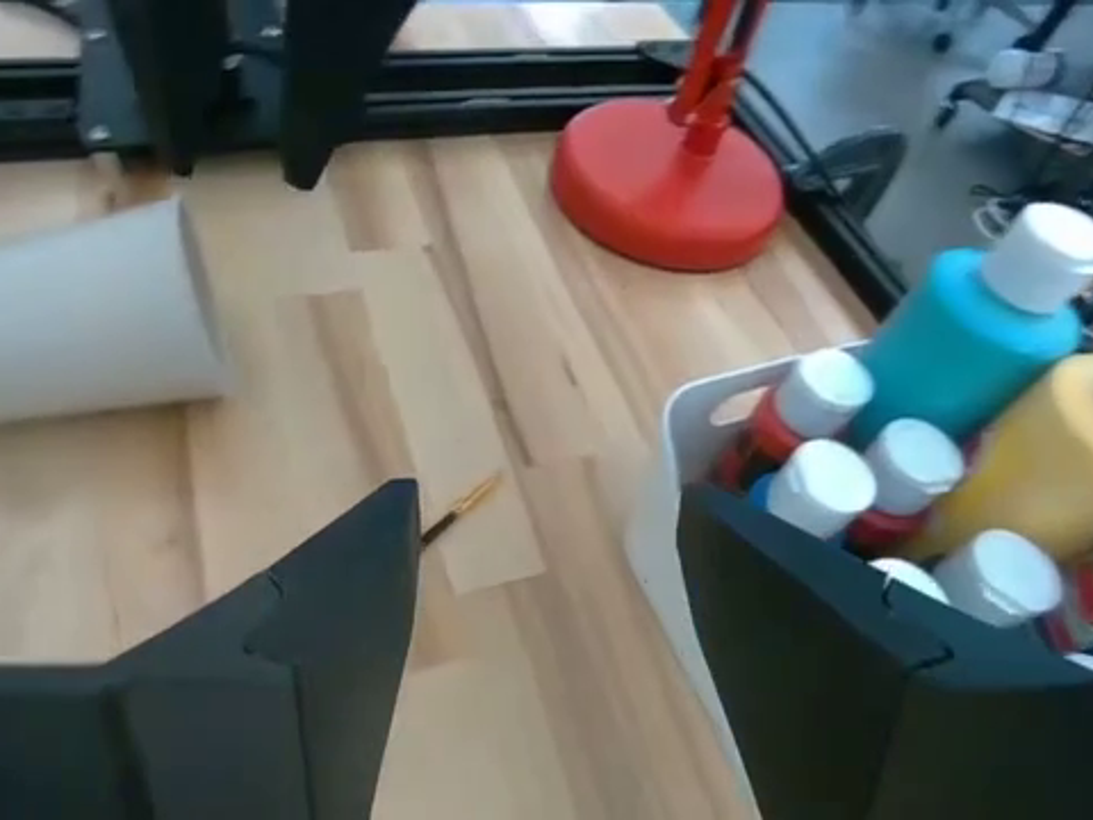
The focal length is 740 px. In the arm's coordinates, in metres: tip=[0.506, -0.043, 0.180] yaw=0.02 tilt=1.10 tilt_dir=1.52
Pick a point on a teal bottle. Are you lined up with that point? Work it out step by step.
Teal bottle: at (982, 326)
Going straight down, the gripper lands: below the image
Offset right in the image ~ 0.148 m
Offset up in the image ~ 0.113 m
Image right, in the arm's axes = (cos(yaw), sin(yaw)) = (cos(0.02), sin(0.02)) = (1.000, 0.020)
Image up, in the arm's axes = (-sin(yaw), cos(yaw)) = (-0.020, 1.000)
Move = offset right * image right + offset up * image up = 0.148 * (1.000, 0.020) + 0.113 * (-0.020, 1.000) = (0.146, 0.116) m
Goal = tip + move = (0.506, -0.043) + (0.146, 0.116) = (0.652, 0.073) m
Length of the move = sqrt(0.146**2 + 0.116**2) = 0.186 m
Lined up (within 0.02 m)? 0.186 >= 0.02, so no
